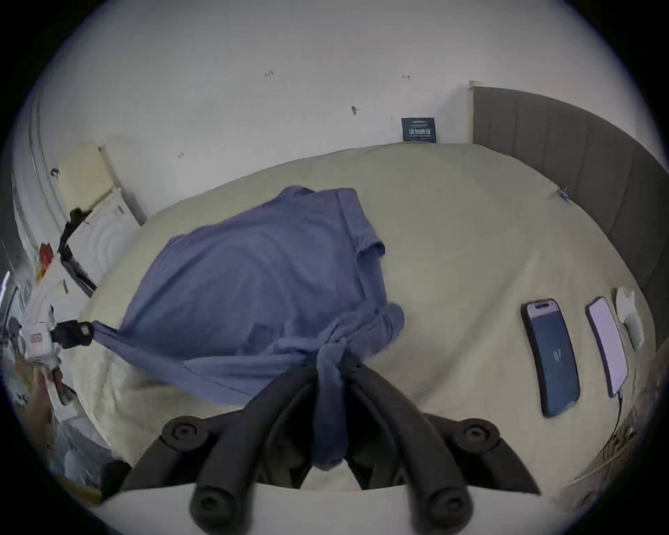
> How much farther from the camera is the point at 301,182 than the point at 194,260?
Roughly 19.9 cm.
> does the point at 168,195 exceed 200 cm in distance from the camera
Reply YES or NO.
NO
> How far is the point at 401,141 to the point at 242,226?
They're about 85.6 cm apart.
